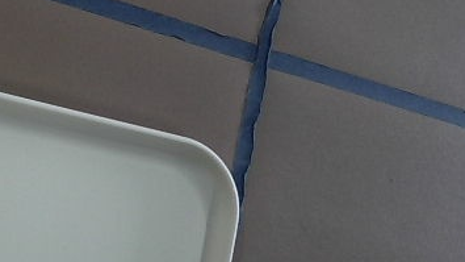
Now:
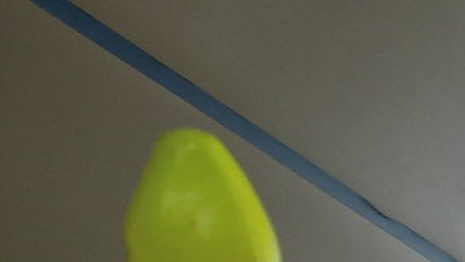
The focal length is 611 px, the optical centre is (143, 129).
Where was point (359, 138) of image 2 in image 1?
out of view
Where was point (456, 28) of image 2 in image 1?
out of view
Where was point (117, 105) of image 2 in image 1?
out of view
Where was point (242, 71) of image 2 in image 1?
out of view
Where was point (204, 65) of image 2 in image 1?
out of view
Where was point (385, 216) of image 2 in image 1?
out of view
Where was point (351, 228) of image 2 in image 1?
out of view
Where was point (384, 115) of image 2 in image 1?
out of view
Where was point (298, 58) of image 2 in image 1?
out of view
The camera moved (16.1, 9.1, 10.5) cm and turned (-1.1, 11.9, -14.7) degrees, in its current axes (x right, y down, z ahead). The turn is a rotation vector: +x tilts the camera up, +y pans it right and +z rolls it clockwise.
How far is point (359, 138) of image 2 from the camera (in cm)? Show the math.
Same point in image 1: out of view, so can't triangulate
Depth by eye ≈ 40.1 cm
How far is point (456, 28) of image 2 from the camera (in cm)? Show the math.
Same point in image 1: out of view, so can't triangulate
Depth by eye ≈ 44.6 cm
